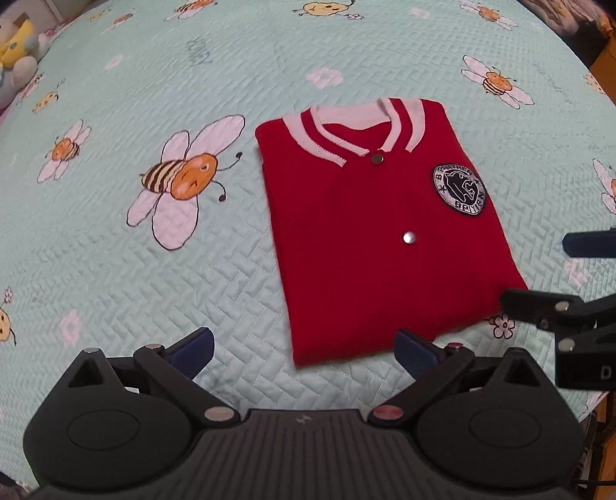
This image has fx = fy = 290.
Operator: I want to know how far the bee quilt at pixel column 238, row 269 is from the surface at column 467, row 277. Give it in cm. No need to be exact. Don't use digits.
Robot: twenty-two centimetres
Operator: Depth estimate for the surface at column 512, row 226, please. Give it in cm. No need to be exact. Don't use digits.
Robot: twenty-eight centimetres
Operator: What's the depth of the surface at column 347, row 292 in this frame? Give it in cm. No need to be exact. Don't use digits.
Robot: twenty-three centimetres
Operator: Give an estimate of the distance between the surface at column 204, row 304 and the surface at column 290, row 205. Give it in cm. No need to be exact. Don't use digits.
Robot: thirteen centimetres
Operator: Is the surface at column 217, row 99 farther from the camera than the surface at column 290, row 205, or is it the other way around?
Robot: the surface at column 217, row 99
